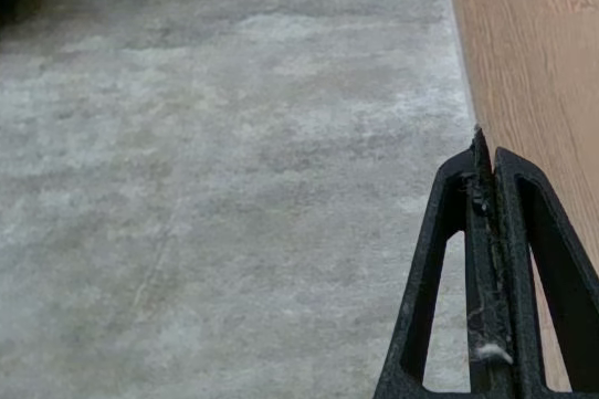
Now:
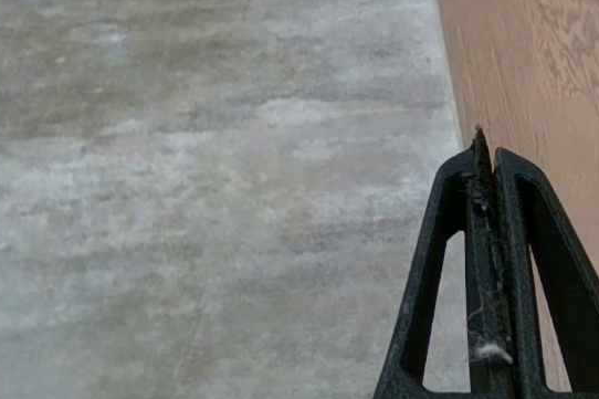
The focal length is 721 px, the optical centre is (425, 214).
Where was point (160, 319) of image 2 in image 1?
[121, 242]
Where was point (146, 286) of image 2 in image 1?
[106, 207]
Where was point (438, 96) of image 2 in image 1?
[435, 11]
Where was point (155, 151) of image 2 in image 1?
[121, 68]
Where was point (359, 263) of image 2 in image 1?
[347, 181]
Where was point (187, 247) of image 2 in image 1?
[154, 165]
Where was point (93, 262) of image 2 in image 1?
[48, 182]
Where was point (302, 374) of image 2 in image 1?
[280, 298]
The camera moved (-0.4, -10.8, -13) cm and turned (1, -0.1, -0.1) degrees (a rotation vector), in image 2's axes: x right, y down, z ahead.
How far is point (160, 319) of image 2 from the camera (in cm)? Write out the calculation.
Match in image 1: (121, 242)
Lens distortion: small
Corrected for the turn = (121, 242) rotated by (-1, 0.1, 0.1) degrees = (122, 254)
Disparity in y = 254 - 319 = -65 px
Pixels from centre = 254 - 214 = 40 px
Depth = (focal length * move down - pixels from centre * move ahead) / disparity = (721 * (-10.8) - 40 * (-13)) / (-65) = (-7786.8 - (-520)) / (-65) = -7266.8 / (-65) = 111.8 cm
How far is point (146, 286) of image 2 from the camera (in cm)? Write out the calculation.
Match in image 1: (106, 207)
Lens distortion: small
Corrected for the turn = (106, 207) rotated by (-1, 0.1, 0.1) degrees = (108, 219)
Disparity in y = 219 - 286 = -67 px
Pixels from centre = 219 - 214 = 5 px
Depth = (focal length * move down - pixels from centre * move ahead) / disparity = (721 * (-10.8) - 5 * (-13)) / (-67) = (-7786.8 - (-65)) / (-67) = -7721.8 / (-67) = 115.3 cm
